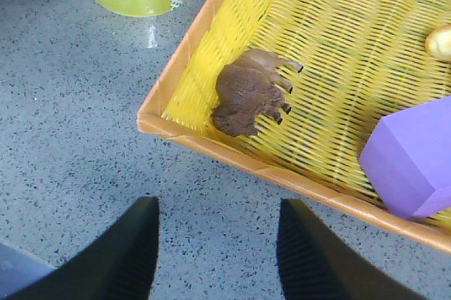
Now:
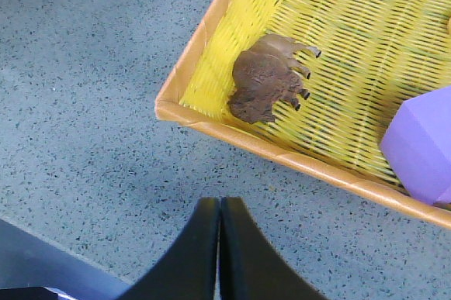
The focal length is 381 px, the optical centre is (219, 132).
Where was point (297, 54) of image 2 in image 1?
[280, 69]
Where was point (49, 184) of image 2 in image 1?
[28, 196]
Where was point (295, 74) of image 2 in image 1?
[277, 89]
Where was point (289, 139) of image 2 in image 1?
[271, 153]
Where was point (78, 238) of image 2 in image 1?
[56, 251]
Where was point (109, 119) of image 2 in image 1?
[91, 130]
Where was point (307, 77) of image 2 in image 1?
[289, 92]
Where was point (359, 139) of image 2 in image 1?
[339, 153]
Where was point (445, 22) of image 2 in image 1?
[423, 41]
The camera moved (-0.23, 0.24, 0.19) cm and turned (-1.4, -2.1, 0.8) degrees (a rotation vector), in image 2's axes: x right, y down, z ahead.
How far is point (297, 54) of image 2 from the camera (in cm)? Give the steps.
In image 1: (280, 69)
Lens distortion: small
Corrected for the turn = (280, 69) rotated by (1.4, 2.1, -0.8) degrees = (294, 58)
Disparity in y = 58 − 54 = 4 px, too small to triangulate
Depth by eye ≈ 32.0 cm
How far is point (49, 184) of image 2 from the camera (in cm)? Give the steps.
In image 1: (28, 196)
Lens distortion: small
Corrected for the turn = (28, 196) rotated by (1.4, 2.1, -0.8) degrees = (47, 188)
Disparity in y = 188 − 184 = 4 px, too small to triangulate
Depth by eye ≈ 29.0 cm
